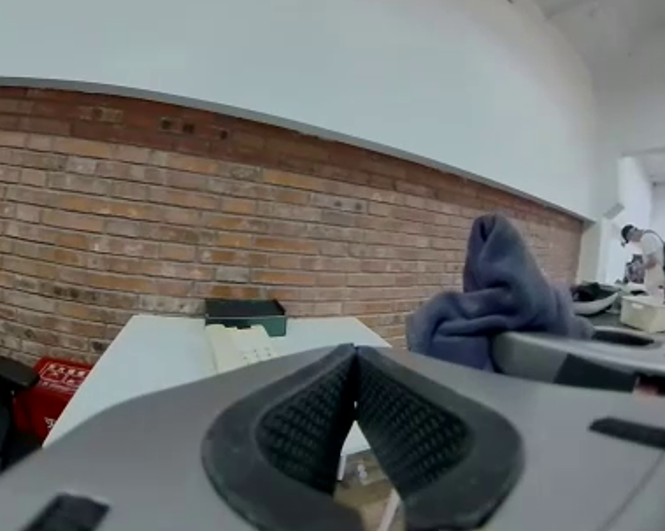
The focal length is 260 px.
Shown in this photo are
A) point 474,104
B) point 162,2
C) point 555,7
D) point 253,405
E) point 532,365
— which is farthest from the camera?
point 555,7

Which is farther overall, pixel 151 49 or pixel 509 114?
pixel 509 114

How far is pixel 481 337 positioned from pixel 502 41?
184.7 cm

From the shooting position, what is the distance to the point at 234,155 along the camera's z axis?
81.9 centimetres

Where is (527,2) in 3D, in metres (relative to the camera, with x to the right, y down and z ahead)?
(1.472, -1.928, 1.071)

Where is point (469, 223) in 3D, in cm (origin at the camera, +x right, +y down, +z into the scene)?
(72.4, -20.6, 128.2)

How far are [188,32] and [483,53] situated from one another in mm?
1384

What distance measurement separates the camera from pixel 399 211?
1.10 meters

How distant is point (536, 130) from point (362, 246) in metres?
1.36

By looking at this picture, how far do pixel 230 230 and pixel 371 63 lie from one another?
789 mm

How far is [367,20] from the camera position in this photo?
73.9 cm

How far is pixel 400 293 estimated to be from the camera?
1.18 meters

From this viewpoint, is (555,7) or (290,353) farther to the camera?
(555,7)

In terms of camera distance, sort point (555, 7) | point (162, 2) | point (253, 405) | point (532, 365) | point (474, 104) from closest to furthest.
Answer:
point (253, 405), point (532, 365), point (162, 2), point (474, 104), point (555, 7)

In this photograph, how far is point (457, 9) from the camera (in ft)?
2.87

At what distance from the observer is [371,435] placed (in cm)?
10.4

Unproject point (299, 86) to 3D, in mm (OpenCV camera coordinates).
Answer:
(-115, -560, 716)

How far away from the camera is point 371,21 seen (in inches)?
29.36

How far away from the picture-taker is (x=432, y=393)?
0.247 ft

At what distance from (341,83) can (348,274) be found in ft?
2.35

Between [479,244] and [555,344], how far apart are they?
6.8cm

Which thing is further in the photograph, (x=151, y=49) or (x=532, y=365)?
(x=151, y=49)

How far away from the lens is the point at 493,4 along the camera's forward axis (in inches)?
37.64
